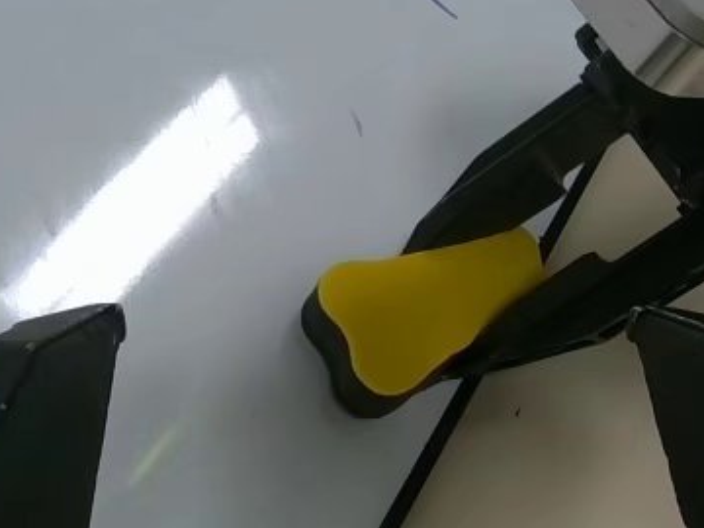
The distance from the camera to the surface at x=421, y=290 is 19.5 cm.
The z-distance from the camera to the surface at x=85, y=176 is 18.1 cm.
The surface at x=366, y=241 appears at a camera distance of 20.8 cm.
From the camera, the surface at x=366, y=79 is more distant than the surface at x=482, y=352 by 3.6 cm.
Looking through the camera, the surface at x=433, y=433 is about 19.9 cm away.
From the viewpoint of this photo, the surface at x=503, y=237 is 21.7 cm away.
